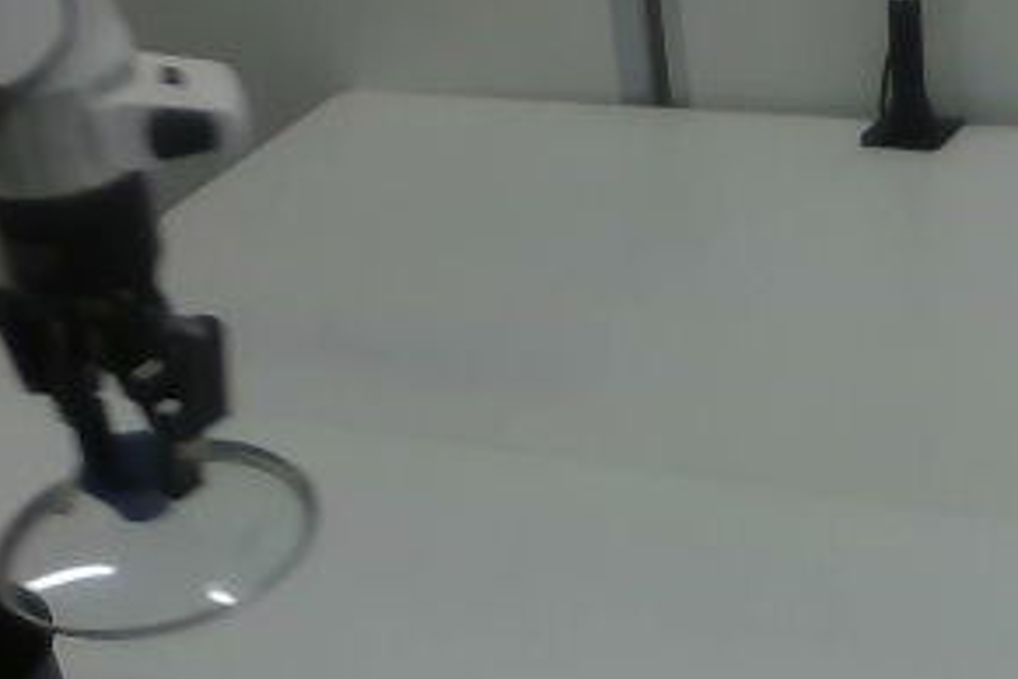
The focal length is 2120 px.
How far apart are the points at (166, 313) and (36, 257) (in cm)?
6.7
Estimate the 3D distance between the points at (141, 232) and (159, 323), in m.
0.044
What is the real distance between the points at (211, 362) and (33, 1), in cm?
20.7
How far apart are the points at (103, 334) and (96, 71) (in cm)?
13.2
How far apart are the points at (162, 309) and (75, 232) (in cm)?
6.1
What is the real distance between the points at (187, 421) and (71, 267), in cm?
9.3
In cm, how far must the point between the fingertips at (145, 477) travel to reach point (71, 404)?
5.3
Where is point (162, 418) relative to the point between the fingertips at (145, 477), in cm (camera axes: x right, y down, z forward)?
2.1, -2.7, -5.6
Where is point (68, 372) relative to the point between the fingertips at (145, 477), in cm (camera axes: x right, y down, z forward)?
-3.0, -5.1, -3.9
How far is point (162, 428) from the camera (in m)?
1.050
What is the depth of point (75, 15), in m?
0.934
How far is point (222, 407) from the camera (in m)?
1.050
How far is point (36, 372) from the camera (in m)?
1.086
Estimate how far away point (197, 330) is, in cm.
101.3
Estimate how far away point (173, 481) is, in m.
1.072
